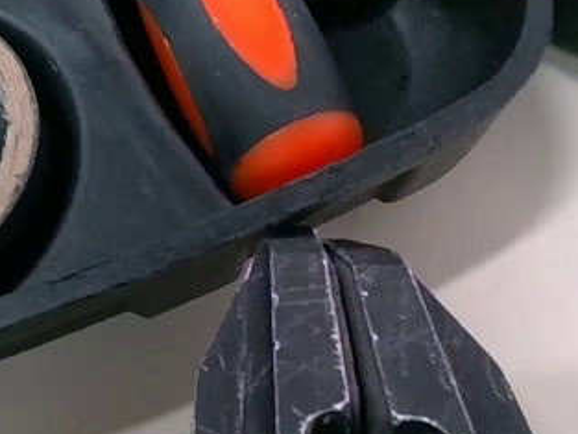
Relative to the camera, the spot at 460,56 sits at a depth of 130 mm.
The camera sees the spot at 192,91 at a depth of 117 mm.
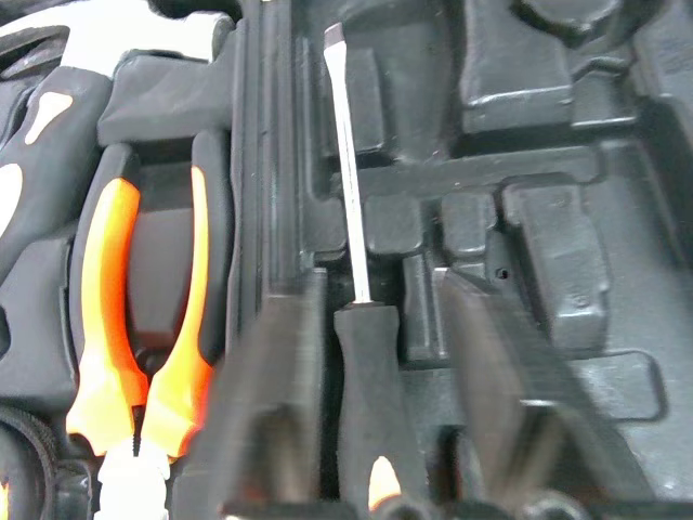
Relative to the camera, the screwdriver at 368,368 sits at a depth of 111 mm.
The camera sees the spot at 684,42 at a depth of 130 mm.
